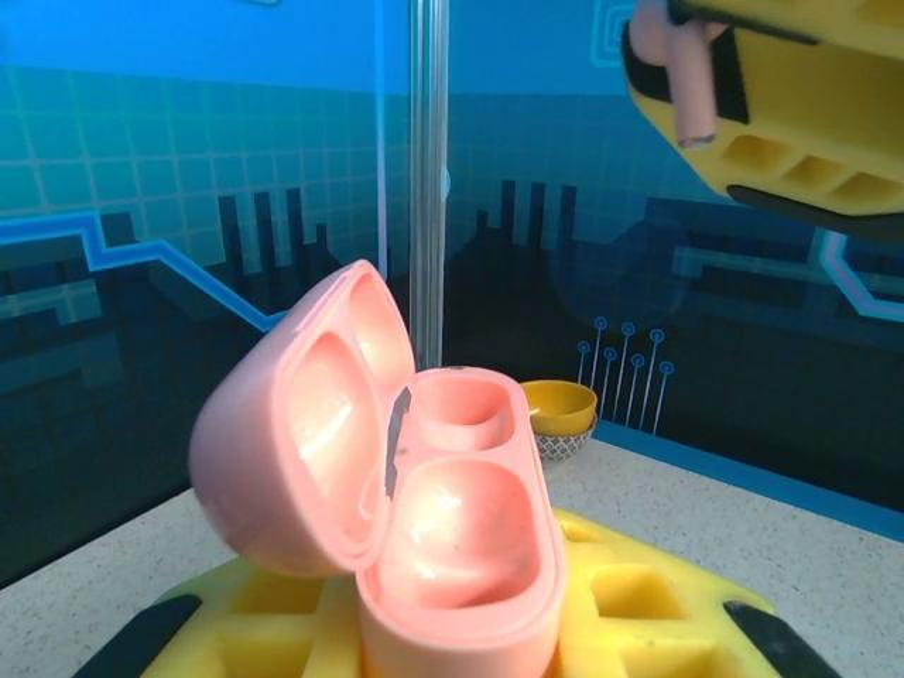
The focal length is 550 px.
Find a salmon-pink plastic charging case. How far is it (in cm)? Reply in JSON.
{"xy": [441, 523], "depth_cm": 6.5}
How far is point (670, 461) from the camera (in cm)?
67.6
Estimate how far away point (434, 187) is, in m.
0.783
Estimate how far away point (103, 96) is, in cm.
44.8
